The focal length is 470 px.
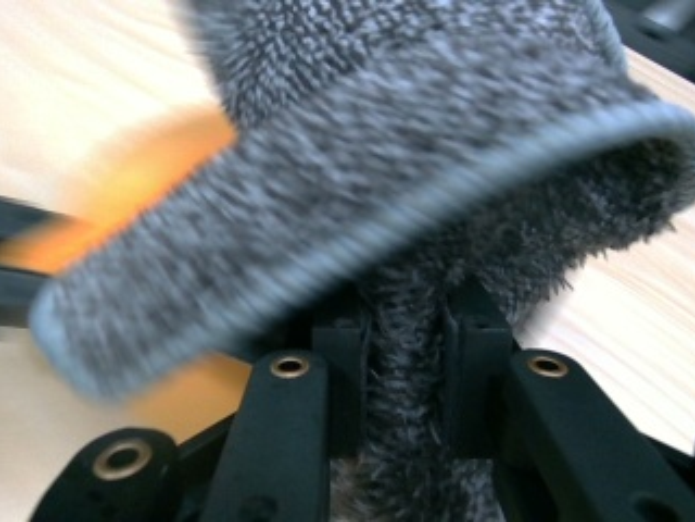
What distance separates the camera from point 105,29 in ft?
1.04

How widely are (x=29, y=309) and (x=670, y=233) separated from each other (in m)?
0.32

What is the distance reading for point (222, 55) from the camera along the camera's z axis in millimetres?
88

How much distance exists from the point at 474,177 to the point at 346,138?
0.066 ft

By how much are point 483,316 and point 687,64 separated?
1.69 m

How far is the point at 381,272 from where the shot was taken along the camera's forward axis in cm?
8.3

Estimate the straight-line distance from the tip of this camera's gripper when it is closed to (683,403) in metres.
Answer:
0.20

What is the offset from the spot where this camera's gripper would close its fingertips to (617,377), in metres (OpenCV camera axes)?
(0.125, 0.052, 0.121)

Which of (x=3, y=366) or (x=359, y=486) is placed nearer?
(x=359, y=486)

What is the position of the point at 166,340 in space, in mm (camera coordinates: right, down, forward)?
(-29, 13, 75)

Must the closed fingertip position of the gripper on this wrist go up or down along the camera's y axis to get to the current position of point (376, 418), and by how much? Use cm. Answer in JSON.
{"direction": "down", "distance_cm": 2.3}

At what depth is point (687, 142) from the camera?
7.7cm

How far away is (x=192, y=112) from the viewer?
29.1 cm

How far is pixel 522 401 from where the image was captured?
66 millimetres

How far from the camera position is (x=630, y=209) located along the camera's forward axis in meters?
0.09

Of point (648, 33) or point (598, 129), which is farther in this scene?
point (648, 33)

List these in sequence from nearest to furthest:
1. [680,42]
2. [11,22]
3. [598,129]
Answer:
[598,129], [11,22], [680,42]

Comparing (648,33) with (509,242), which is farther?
(648,33)

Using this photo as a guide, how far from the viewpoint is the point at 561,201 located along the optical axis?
91mm

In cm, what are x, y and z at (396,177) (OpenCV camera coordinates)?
(0.7, -1.2, 6.8)

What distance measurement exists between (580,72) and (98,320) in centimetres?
8.5

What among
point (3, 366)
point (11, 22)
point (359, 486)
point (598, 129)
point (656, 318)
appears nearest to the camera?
point (598, 129)

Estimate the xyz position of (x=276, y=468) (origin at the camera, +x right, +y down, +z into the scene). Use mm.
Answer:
(-8, 22, 50)

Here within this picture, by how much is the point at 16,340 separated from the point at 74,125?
132 millimetres

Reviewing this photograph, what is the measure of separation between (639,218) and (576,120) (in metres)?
0.04

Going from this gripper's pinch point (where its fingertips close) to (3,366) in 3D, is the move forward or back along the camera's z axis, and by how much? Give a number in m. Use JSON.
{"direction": "forward", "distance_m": 0.102}

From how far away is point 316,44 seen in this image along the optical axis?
0.264ft
